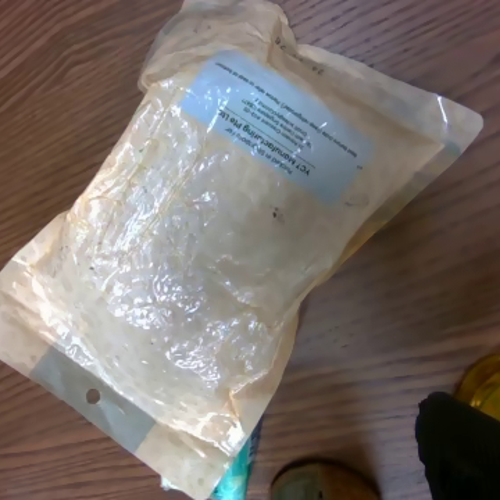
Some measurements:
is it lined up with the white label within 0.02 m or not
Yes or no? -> No.
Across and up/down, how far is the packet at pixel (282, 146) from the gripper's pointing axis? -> You'd move 0.033 m right and 0.032 m up.
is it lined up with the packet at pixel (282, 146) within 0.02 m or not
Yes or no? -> No.
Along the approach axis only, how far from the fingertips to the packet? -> I'd say 0.116 m.
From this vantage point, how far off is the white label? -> The depth is 0.183 m.
